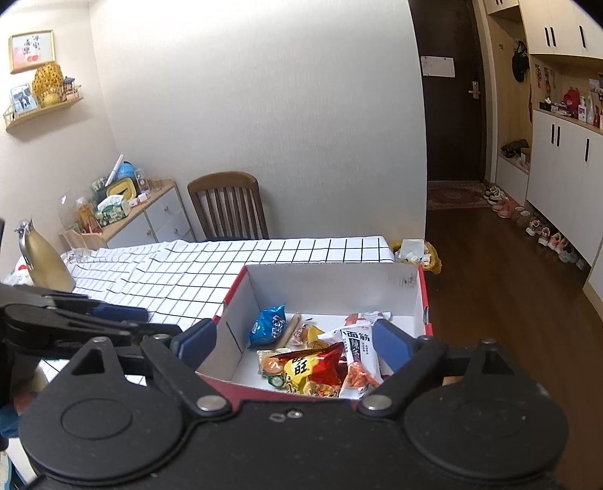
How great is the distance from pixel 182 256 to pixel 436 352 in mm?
772

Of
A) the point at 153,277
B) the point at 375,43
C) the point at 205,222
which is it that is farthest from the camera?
the point at 205,222

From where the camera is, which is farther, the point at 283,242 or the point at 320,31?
the point at 320,31

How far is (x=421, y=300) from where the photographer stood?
0.340m

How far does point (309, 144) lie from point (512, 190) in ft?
7.074

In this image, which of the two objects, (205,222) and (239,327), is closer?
(239,327)

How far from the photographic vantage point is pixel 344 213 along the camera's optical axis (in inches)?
54.90

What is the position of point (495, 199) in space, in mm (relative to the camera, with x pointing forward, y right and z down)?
(2121, 1877, -545)

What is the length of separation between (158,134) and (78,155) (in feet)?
1.533

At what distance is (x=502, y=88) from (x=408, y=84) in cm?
195.3

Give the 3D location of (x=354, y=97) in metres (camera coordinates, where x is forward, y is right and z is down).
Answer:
(1.063, 0.255, -0.694)

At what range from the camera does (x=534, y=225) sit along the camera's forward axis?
1638 millimetres

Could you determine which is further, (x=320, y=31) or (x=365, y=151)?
(x=365, y=151)

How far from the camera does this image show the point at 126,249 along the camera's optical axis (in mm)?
877

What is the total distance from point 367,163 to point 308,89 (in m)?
0.438

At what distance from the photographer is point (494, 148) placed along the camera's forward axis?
2195mm

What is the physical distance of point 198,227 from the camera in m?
1.577

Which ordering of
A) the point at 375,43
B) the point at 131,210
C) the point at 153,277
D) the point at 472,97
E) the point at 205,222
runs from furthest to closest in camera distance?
the point at 472,97
the point at 205,222
the point at 131,210
the point at 375,43
the point at 153,277

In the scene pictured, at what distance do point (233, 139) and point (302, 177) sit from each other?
0.391m

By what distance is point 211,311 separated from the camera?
0.545m

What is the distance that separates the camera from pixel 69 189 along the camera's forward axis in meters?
1.029

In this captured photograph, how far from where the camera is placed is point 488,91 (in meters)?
1.951

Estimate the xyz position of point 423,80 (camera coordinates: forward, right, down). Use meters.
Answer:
(2.119, 1.232, -1.713)
